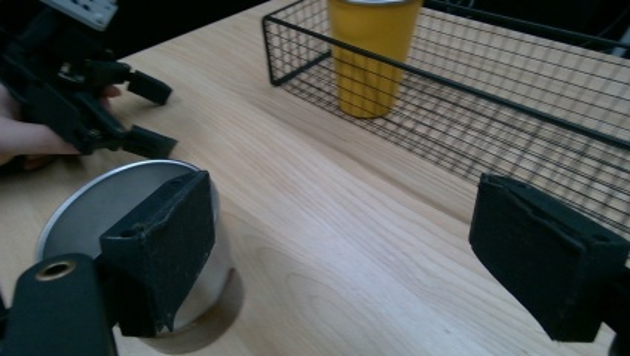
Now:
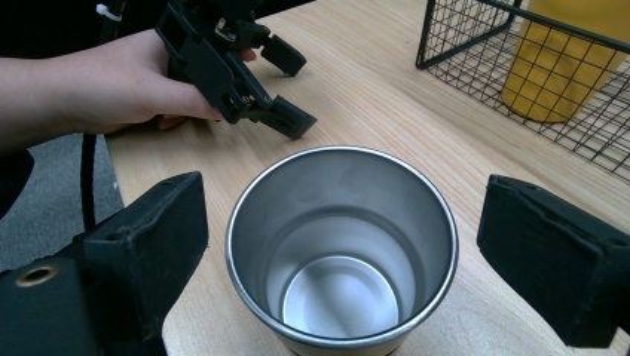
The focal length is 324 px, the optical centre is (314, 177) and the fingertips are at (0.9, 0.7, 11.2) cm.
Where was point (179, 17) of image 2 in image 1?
[16, 66]
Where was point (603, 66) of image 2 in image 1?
[392, 78]
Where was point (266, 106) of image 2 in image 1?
[121, 135]
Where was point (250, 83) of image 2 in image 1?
[101, 117]
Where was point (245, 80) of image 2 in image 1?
[96, 115]
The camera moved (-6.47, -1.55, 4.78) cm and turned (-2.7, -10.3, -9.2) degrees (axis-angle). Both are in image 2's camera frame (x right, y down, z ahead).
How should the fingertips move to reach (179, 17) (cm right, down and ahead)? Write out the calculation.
In image 1: (16, 66)
Lens distortion: small
With the camera's turn undone = (16, 66) rotated by (2.7, 10.3, 9.2) degrees = (124, 27)
Parallax in x = 124 - 179 = -55 px
Pixels from centre = 124 - 314 = -190 px
Depth = (focal length * move right - pixels from centre * move ahead) / parallax = (324 * (-6.47) - (-190) * 4.78) / (-55) = (-2096.28 - (-908.2)) / (-55) = -1188.08 / (-55) = 21.6 cm
Right of the camera ≈ -9.1 cm
Down from the camera ≈ -10.8 cm
Offset = (right, down, depth) - fingertips = (-9.1, -10.8, 21.6) - (0.9, 0.7, 11.2) = (-10.0, -11.5, 10.4) cm
Is that point where the fingertips would close? no
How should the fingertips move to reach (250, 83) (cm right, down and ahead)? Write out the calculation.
In image 1: (101, 117)
Lens distortion: small
With the camera's turn undone = (101, 117) rotated by (2.7, 10.3, 9.2) degrees = (186, 81)
Parallax in x = 186 - 250 = -64 px
Pixels from centre = 186 - 314 = -128 px
Depth = (focal length * move right - pixels from centre * move ahead) / parallax = (324 * (-6.47) - (-128) * 4.78) / (-64) = (-2096.28 - (-611.84)) / (-64) = -1484.44 / (-64) = 23.2 cm
Right of the camera = (x - centre x) * depth / focal length = (250 - 314) * 23.2 / 324 = -4.6 cm
Down from the camera = (y - centre y) * depth / focal length = (83 - 177) * 23.2 / 324 = -6.7 cm
Offset = (right, down, depth) - fingertips = (-4.6, -6.7, 23.2) - (0.9, 0.7, 11.2) = (-5.5, -7.4, 12.0) cm
Is that point where the fingertips would close? no
